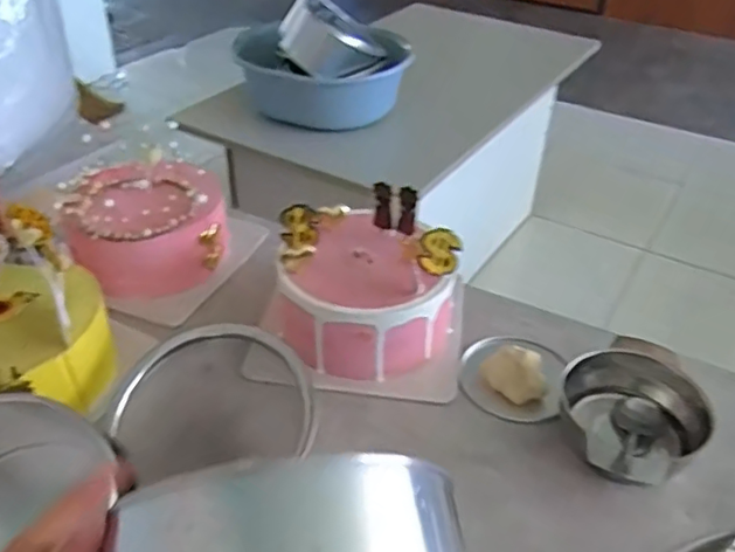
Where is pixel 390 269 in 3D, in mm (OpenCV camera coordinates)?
(23, -6, 682)

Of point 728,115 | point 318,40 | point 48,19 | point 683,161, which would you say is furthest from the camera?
point 728,115

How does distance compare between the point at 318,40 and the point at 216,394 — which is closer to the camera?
the point at 216,394

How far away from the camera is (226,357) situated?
676 mm

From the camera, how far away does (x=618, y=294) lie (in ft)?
5.163

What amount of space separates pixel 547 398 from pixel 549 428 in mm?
28

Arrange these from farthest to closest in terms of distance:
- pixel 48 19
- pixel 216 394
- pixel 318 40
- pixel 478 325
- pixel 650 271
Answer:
pixel 650 271, pixel 318 40, pixel 48 19, pixel 478 325, pixel 216 394

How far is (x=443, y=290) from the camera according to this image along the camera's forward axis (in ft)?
2.147

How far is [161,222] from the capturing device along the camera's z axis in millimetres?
717

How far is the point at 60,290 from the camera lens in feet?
1.958

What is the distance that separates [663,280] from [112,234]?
1.292 metres

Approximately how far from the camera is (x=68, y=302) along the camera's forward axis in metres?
0.608

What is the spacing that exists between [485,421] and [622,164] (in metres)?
1.669

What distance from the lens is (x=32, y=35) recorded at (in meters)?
0.958

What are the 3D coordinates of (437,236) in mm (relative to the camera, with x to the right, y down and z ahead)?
(68, -38, 663)

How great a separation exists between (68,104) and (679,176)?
165.9 cm

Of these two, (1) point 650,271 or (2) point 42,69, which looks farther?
(1) point 650,271

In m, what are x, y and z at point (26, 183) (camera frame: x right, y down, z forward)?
(-0.477, -0.130, 0.960)

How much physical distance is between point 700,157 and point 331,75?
1.310 meters

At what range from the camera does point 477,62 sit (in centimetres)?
171.2

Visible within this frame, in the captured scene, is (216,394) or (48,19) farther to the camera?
(48,19)

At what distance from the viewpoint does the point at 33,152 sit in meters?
1.017

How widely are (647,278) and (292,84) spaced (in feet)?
3.098
